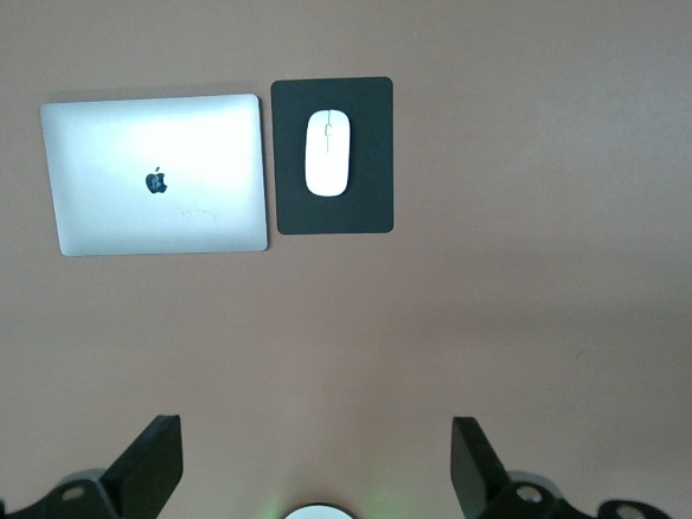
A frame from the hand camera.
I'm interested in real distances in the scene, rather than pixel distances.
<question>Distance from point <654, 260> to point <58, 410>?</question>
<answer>0.919 metres.</answer>
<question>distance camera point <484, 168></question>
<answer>0.629 metres.</answer>
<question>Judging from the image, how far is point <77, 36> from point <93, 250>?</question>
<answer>0.291 metres.</answer>
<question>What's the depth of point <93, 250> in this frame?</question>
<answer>0.662 metres.</answer>
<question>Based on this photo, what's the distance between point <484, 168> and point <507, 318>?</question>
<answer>0.216 metres.</answer>
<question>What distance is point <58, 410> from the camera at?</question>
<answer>0.708 metres.</answer>
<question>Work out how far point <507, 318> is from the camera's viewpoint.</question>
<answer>0.663 metres.</answer>
